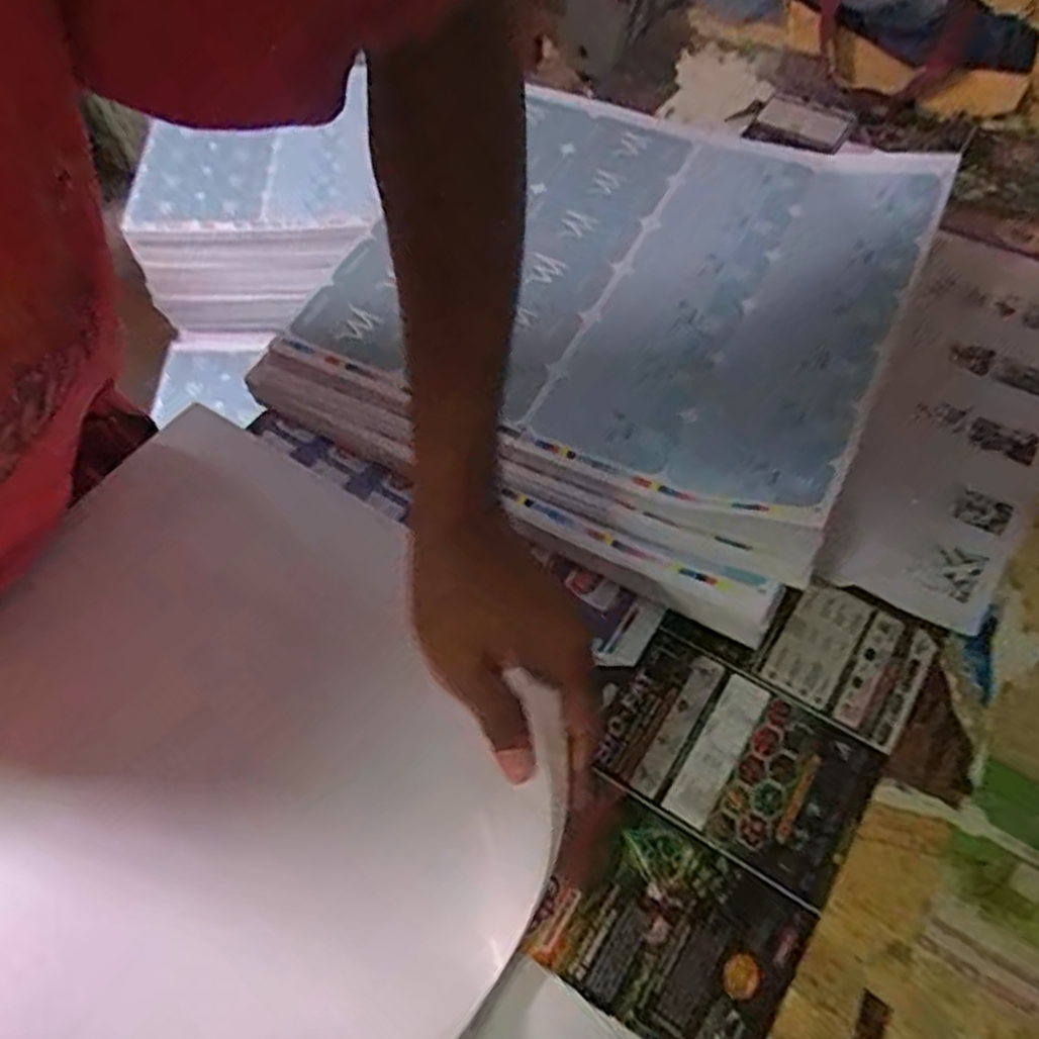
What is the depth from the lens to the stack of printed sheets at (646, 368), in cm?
59.3
